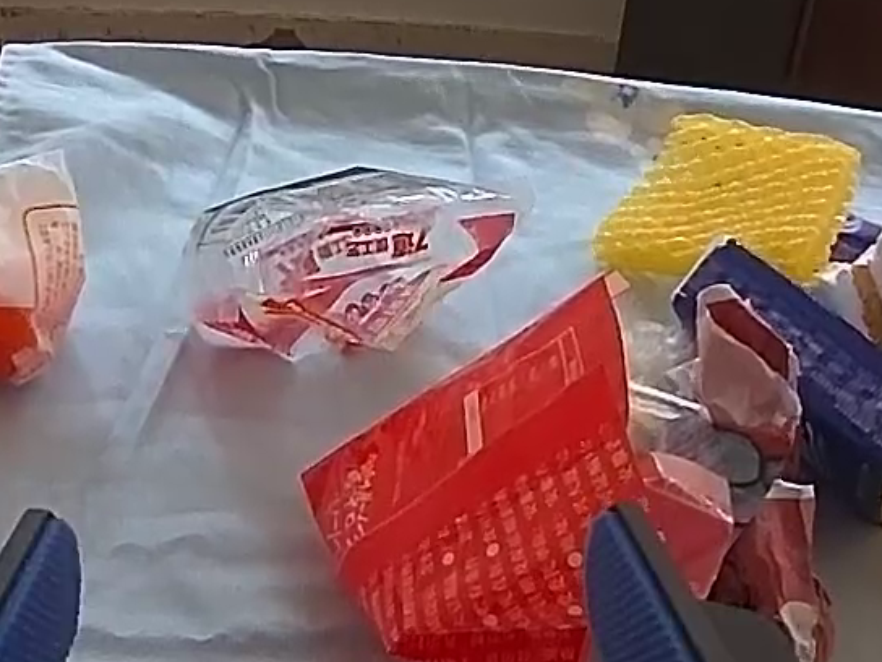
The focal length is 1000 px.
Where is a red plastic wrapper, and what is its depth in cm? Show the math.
Pixel: (458, 515)
Opposite edges: (385, 641), (669, 456)
Apparent size = √((669 − 385)² + (641 − 456)²) = 339 px
True size ≈ 6.1 cm
Distance = focal length × true size ÷ apparent size = 1000 × 6.1 ÷ 339 = 18.0 cm
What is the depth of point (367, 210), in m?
0.27
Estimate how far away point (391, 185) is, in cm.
27.5
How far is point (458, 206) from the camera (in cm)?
26.9
